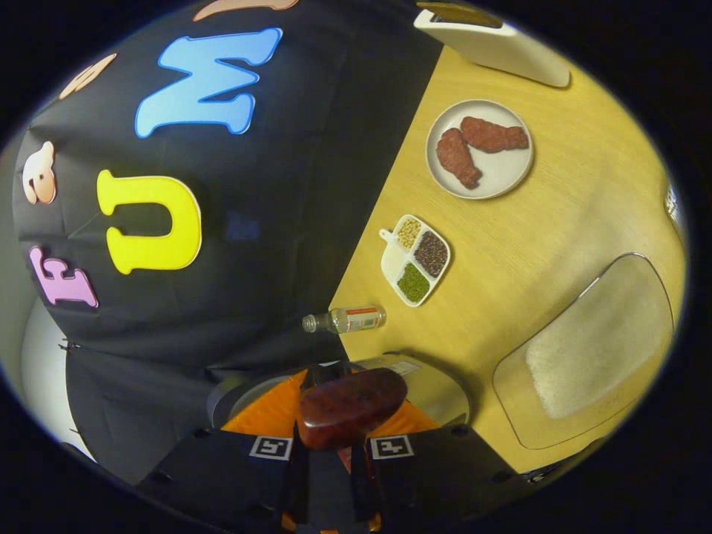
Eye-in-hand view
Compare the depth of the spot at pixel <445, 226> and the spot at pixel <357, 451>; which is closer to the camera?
the spot at pixel <357, 451>
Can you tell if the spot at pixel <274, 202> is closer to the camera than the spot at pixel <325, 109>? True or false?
false
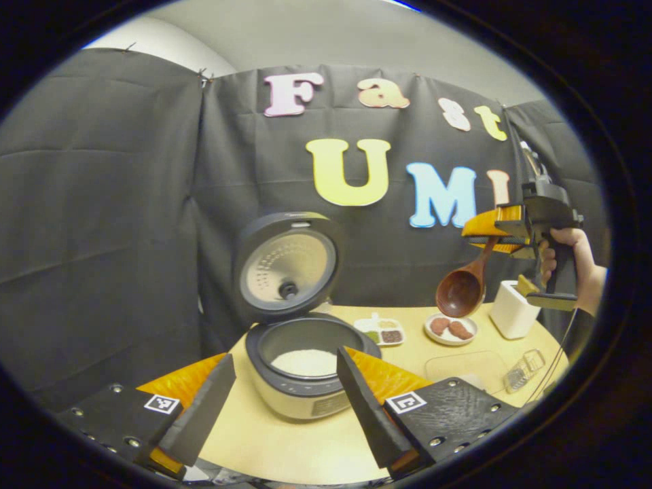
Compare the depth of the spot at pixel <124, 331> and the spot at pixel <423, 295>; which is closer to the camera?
the spot at pixel <124, 331>
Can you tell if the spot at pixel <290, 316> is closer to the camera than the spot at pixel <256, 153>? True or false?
true
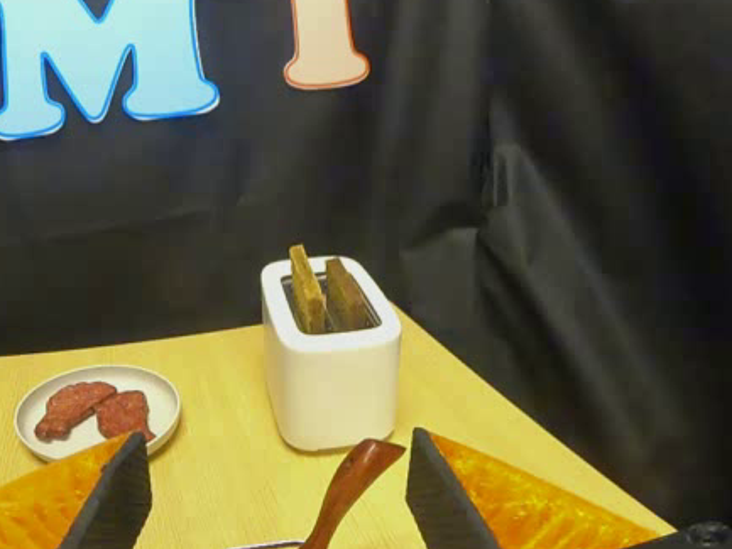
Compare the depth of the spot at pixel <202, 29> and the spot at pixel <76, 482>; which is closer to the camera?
the spot at pixel <76, 482>
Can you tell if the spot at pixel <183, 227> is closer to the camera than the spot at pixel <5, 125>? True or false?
false
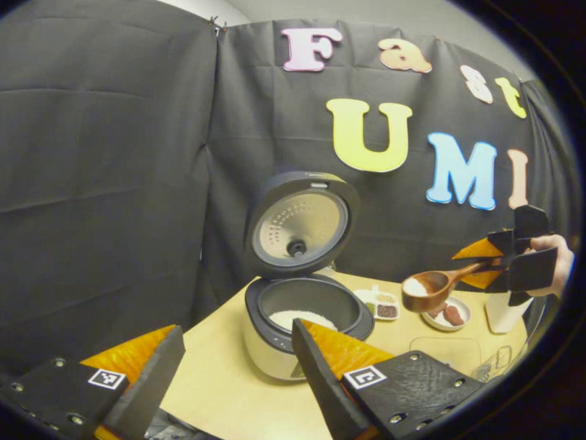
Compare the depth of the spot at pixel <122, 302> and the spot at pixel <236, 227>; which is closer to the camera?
the spot at pixel <122, 302>
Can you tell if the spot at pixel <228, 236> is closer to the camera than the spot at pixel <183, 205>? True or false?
false
